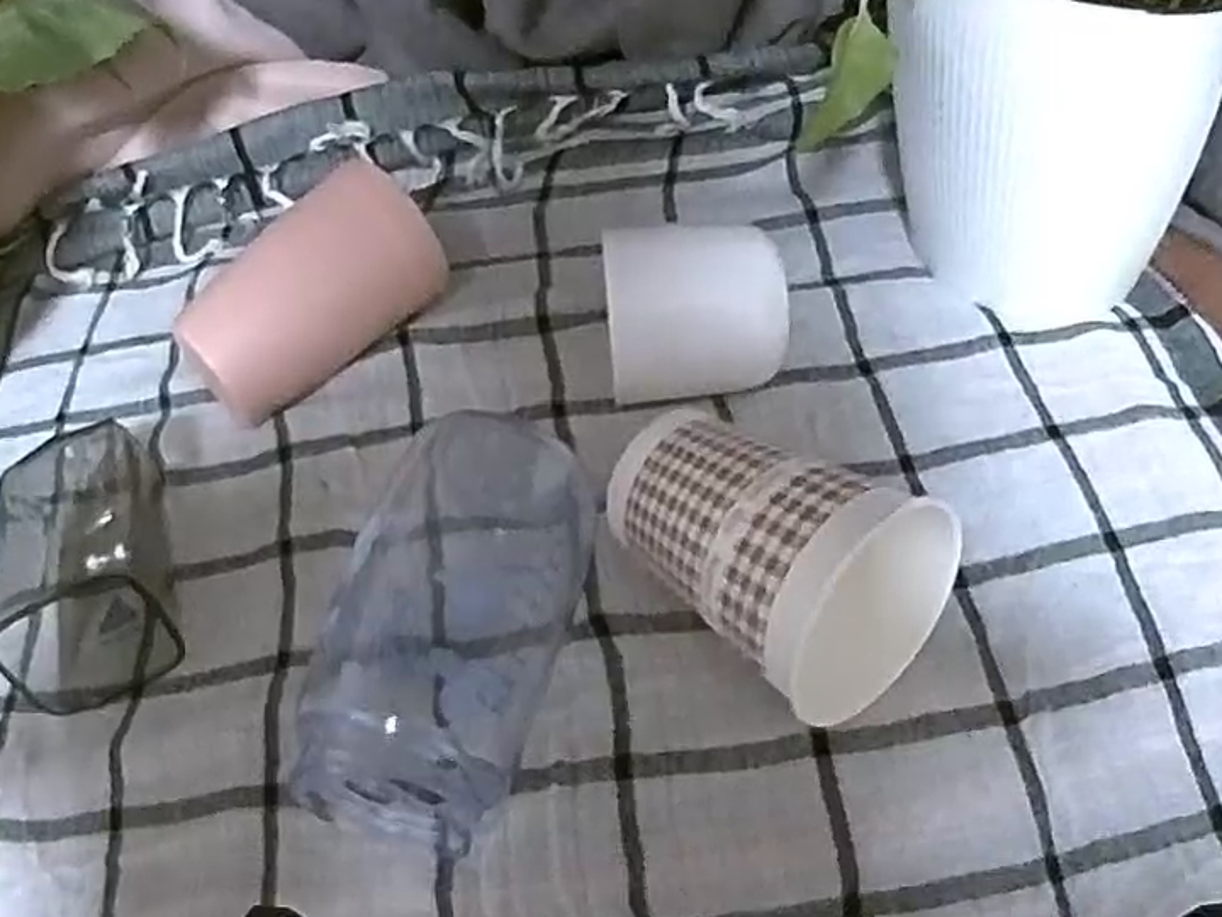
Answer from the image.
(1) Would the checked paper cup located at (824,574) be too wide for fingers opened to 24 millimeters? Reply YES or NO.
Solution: YES
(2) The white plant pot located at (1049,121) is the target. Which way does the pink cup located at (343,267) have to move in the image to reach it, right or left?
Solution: right
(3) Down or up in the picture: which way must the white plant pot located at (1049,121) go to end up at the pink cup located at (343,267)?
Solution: down
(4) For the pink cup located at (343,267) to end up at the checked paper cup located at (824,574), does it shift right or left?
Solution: right
